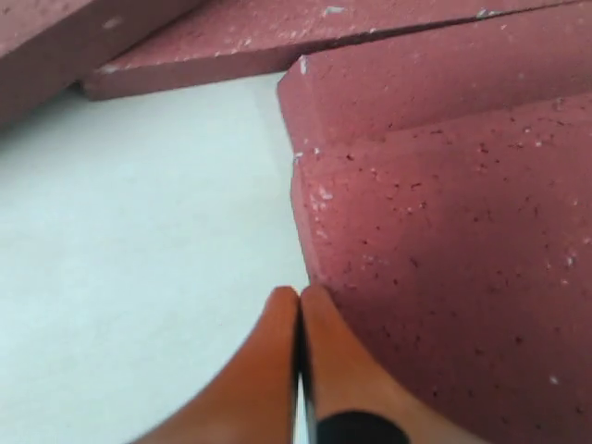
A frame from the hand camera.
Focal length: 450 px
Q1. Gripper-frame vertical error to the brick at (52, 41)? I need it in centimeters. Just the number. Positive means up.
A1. 6.8

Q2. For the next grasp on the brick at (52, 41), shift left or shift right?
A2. left

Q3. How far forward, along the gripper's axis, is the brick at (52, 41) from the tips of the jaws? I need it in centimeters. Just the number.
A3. 7.7

